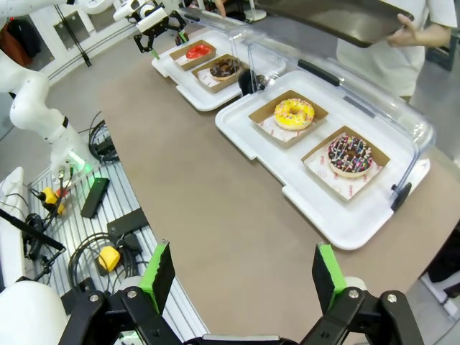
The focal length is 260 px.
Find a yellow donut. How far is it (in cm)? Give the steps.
Location: (295, 114)
Endpoints: (274, 114), (313, 114)
Span in the image = 313 - 274 = 39 px
Physical span ≈ 9.1 cm
Distance = focal length × physical span / span in the image = 260 × 9.1 / 39 = 60.7 cm
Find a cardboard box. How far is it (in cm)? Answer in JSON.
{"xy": [343, 187], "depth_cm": 47.8}
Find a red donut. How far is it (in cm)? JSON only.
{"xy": [198, 50], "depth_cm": 85.0}
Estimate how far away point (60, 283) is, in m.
0.645
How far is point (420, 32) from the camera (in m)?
0.452
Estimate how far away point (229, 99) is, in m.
0.675
